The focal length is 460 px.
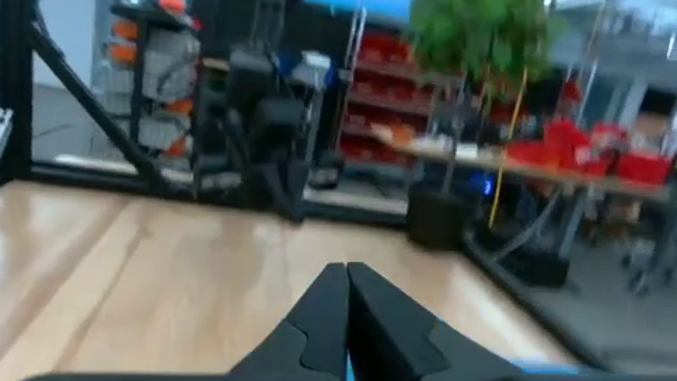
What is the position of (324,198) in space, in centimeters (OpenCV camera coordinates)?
(-2.7, 1.4, 81.8)

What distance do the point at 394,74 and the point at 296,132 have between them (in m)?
3.912

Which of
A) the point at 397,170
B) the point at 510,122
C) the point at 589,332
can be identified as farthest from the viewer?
the point at 397,170

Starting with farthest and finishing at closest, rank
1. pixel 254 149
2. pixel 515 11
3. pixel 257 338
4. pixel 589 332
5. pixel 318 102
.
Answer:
pixel 318 102
pixel 589 332
pixel 515 11
pixel 254 149
pixel 257 338

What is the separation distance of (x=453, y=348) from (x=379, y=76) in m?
4.329

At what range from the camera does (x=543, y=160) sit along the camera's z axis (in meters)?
2.665

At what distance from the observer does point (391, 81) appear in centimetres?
427.2

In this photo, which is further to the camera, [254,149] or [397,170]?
[397,170]

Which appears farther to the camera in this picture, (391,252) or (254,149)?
(391,252)

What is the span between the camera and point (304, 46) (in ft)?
13.753

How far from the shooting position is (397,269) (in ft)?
2.044

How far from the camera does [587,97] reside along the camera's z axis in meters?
4.643

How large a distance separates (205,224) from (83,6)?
16.003ft

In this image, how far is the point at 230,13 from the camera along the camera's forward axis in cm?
368.3

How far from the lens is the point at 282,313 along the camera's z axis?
1.481ft

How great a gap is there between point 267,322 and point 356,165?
3997 millimetres

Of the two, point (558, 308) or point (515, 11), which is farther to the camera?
point (558, 308)

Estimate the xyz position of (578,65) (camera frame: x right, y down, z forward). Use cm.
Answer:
(229.7, -120.8, 462.4)

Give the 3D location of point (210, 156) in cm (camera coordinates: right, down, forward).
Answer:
(-14.1, -3.8, 49.2)

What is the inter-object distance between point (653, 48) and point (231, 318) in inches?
212.51

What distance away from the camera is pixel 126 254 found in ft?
1.617

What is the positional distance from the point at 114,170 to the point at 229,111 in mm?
307

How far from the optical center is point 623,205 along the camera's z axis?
3696 mm
